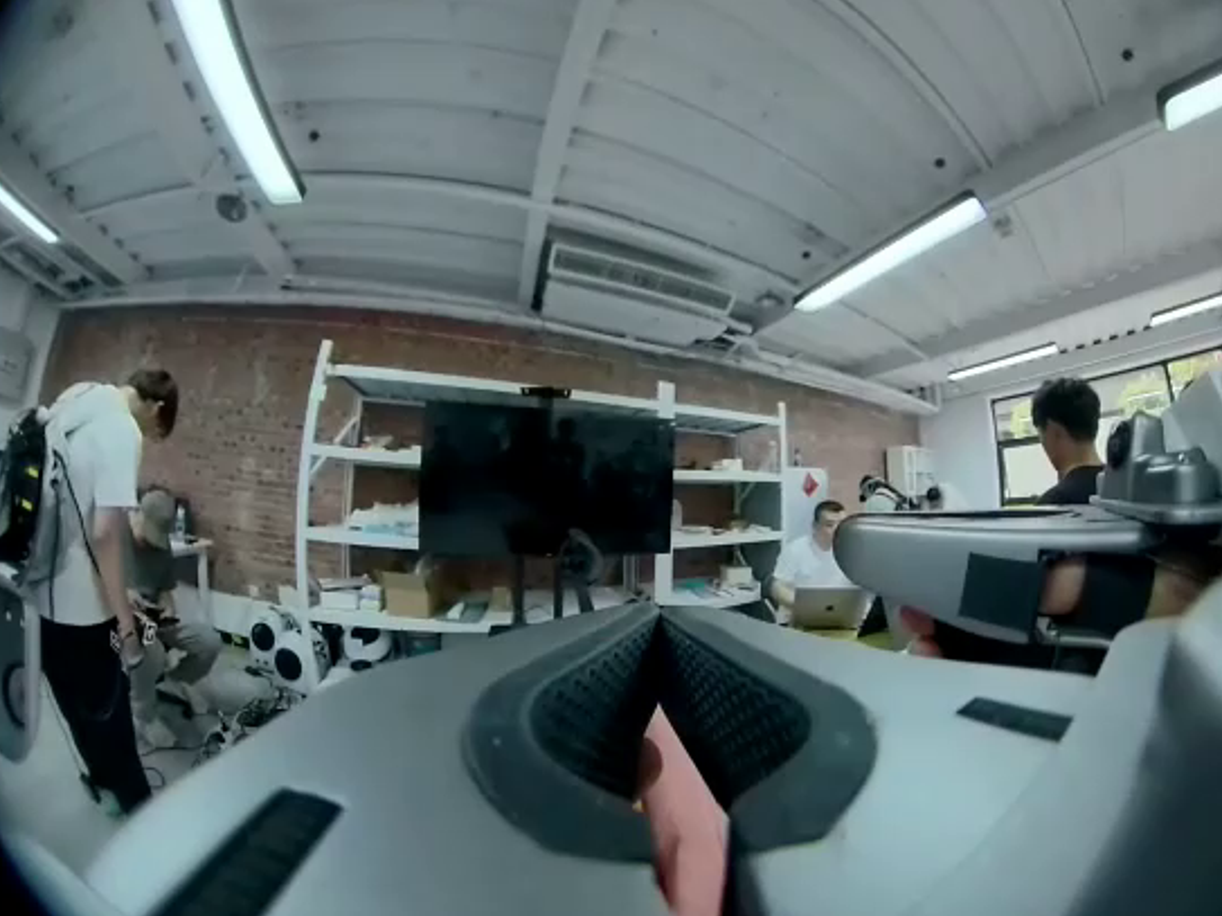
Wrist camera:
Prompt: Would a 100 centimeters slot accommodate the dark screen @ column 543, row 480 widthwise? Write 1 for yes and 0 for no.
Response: 1

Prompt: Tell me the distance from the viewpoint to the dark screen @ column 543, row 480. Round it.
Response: Approx. 153 centimeters

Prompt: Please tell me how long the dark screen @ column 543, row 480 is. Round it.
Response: Approx. 120 centimeters

